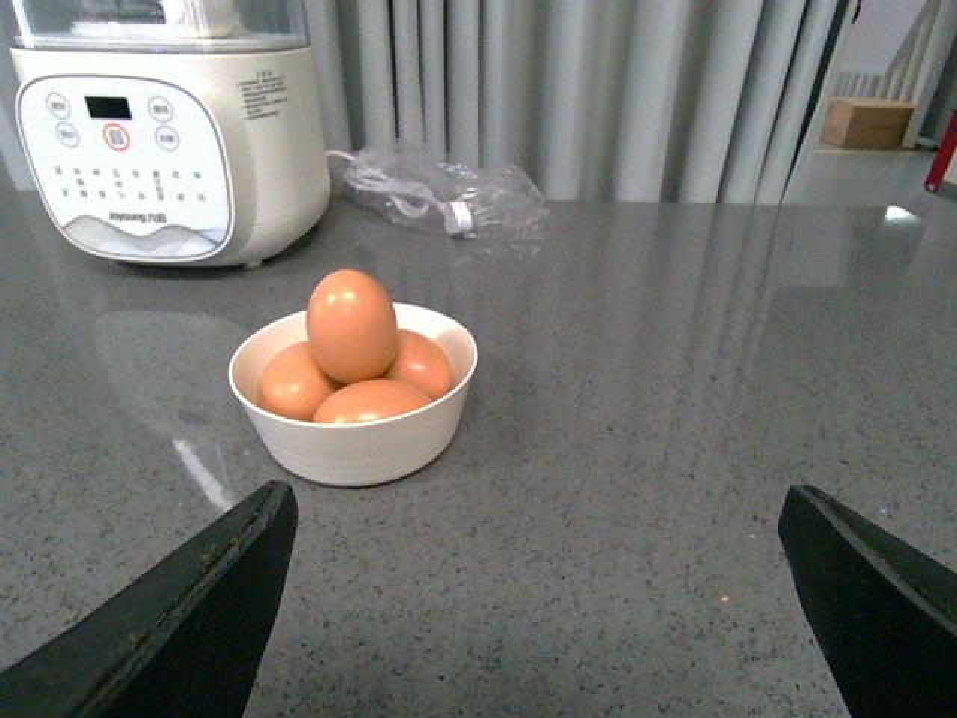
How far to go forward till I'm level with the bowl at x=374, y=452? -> roughly 12.8 centimeters
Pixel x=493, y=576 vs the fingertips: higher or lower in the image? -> lower
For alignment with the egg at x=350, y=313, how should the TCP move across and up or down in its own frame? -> left by 6.6 centimeters, then down by 4.3 centimeters
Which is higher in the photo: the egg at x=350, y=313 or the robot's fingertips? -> the egg at x=350, y=313
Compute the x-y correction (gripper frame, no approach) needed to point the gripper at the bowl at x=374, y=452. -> left by 5.4 centimeters, then down by 9.1 centimeters
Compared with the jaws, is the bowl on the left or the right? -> left
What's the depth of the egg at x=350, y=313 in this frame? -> roughly 26.7 centimeters
